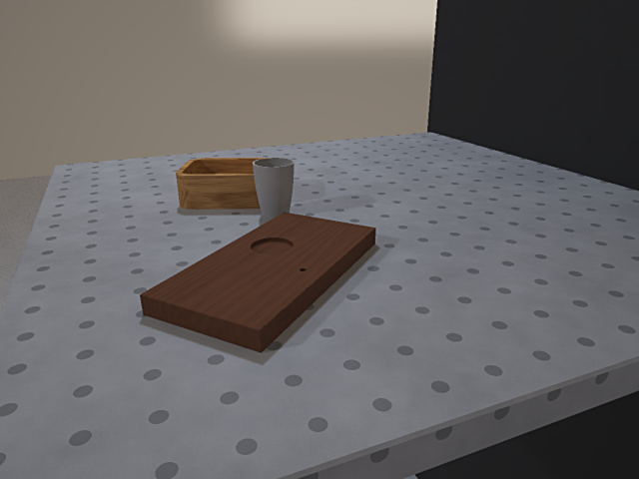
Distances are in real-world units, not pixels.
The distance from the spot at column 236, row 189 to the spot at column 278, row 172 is 7.4 centimeters.
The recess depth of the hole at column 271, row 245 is 0.4 centimeters.
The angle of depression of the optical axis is 23°.
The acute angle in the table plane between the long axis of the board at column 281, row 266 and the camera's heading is 28°.
